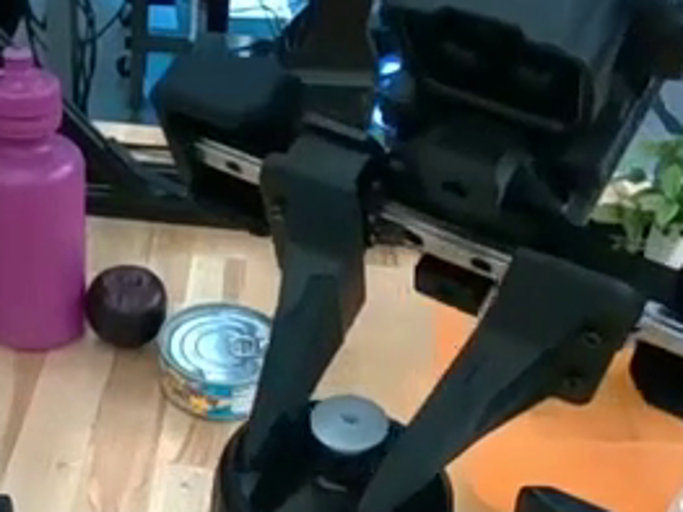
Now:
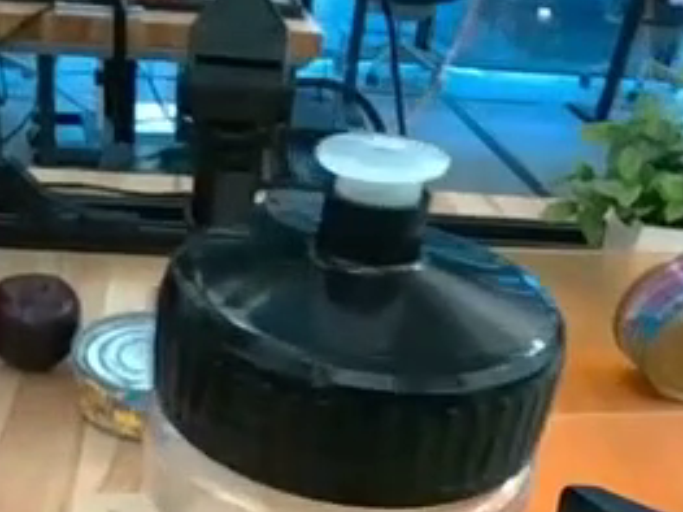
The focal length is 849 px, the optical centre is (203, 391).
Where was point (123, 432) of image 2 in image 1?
[196, 412]
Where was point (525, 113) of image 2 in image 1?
hidden
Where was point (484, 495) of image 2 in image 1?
out of view
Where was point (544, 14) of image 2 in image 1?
out of view
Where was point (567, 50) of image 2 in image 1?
out of view
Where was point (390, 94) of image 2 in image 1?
out of view
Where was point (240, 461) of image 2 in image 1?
out of view
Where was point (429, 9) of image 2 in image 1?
out of view
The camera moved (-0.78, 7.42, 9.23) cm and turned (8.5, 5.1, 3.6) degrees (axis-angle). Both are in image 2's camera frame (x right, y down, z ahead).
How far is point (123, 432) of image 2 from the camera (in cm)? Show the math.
In image 1: (196, 412)
Lens distortion: small
Corrected for the turn = (196, 412) rotated by (-8.5, -5.1, -3.6) degrees = (125, 543)
Disparity in y = 543 - 432 = 111 px
Pixels from centre = 543 - 391 = 152 px
Depth = (focal length · move down - pixels from centre · move ahead) / disparity = (849 · 7.42 - 152 · 9.23) / 111 = (6299.58 - 1402.96) / 111 = 4896.62 / 111 = 44.1 cm
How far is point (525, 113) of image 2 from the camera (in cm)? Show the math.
In image 1: hidden, so can't triangulate
Depth by eye ≈ 437.7 cm
